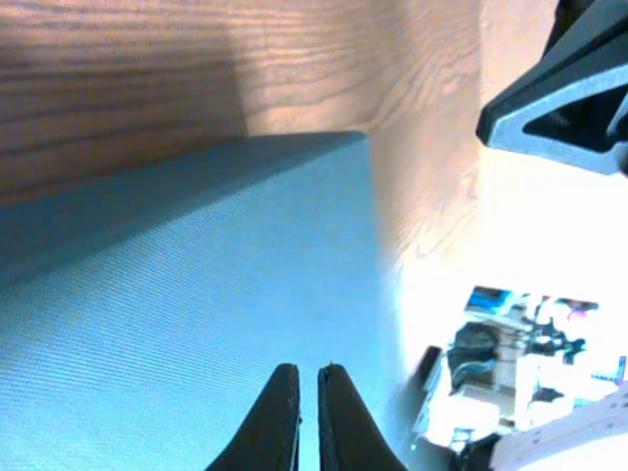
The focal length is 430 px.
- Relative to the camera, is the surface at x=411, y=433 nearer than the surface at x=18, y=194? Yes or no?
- No.
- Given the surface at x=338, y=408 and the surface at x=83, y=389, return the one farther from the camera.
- The surface at x=83, y=389.
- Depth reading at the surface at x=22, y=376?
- 3.9 inches.
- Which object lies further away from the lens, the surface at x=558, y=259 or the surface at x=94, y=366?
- The surface at x=558, y=259.
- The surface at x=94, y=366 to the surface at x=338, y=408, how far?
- 3.0 inches.
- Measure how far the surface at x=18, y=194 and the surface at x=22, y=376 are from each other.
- 3.9 inches.
